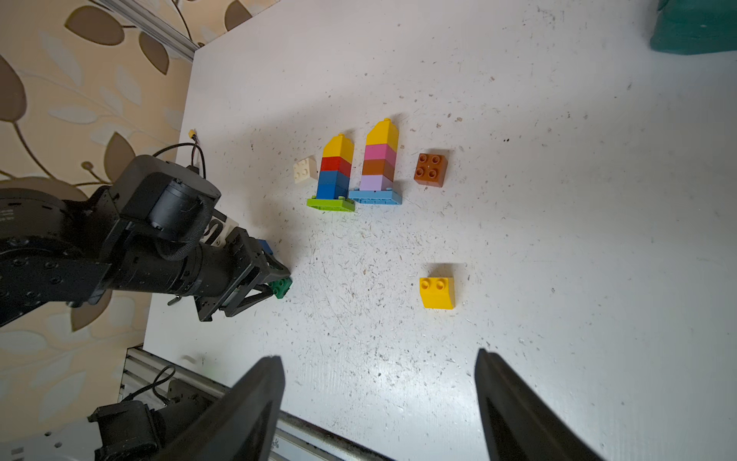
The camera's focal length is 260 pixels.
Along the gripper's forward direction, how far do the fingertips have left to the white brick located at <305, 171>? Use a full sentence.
To be level with the white brick located at <305, 171>, the gripper must still advance 33.1 cm.
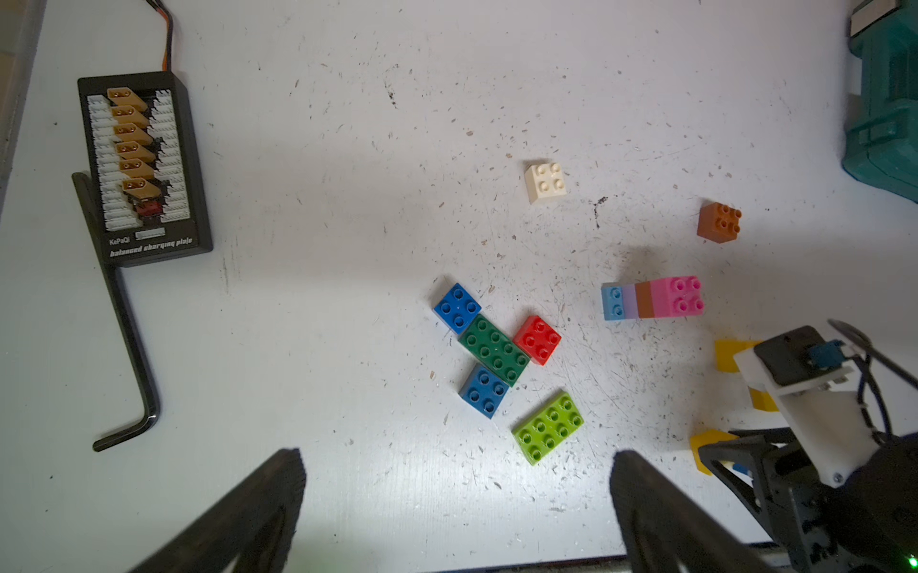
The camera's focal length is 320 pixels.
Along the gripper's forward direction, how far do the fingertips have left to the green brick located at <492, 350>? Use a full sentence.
To be level with the green brick located at <492, 350>, the gripper must still advance 17.3 cm.
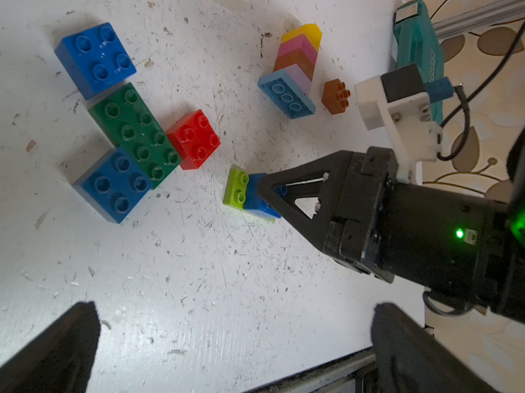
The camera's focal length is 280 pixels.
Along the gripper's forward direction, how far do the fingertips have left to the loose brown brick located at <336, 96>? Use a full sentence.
To be level with the loose brown brick located at <336, 96>, the gripper must still advance 30.6 cm.
